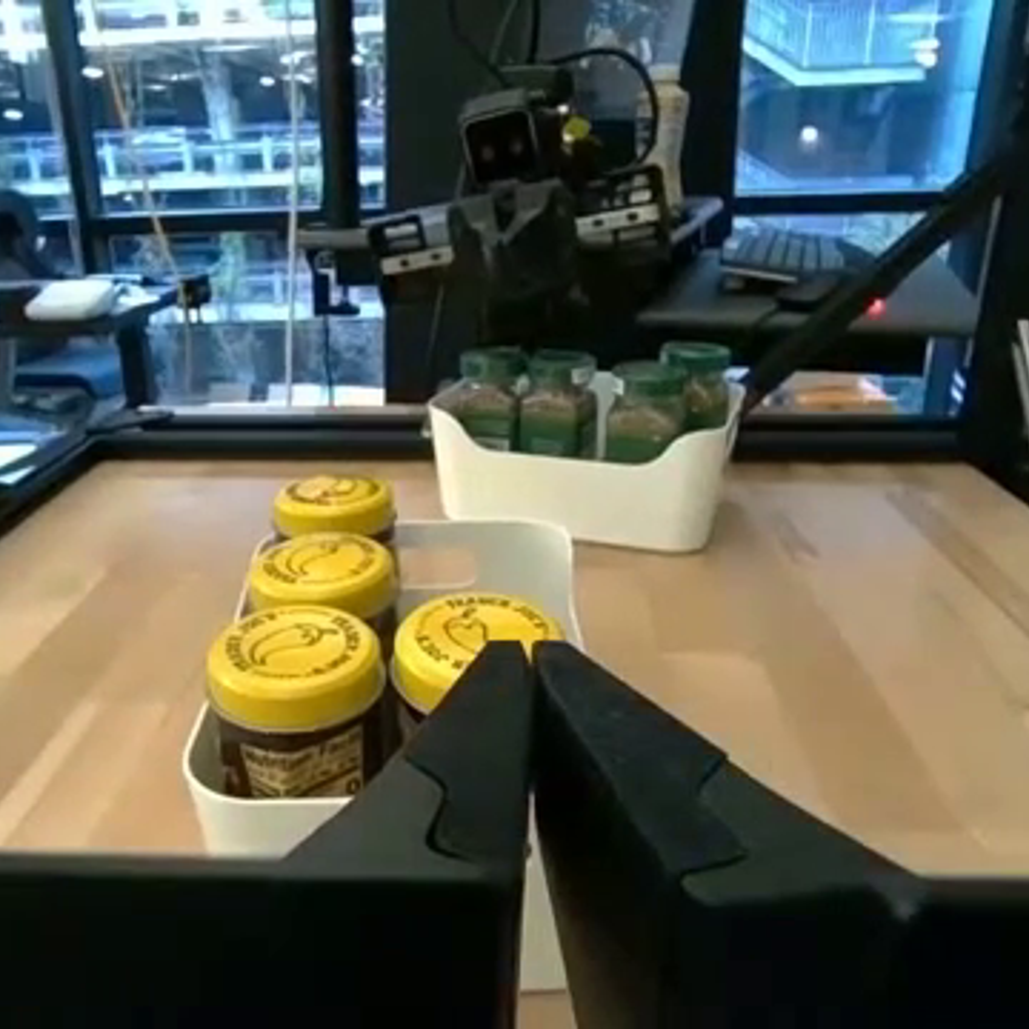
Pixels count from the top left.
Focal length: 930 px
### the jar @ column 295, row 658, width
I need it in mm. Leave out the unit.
46

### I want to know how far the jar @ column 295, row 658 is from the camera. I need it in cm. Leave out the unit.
25.6

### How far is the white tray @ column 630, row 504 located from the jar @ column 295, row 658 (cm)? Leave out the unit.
36.7

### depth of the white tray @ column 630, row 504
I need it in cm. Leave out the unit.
57.8

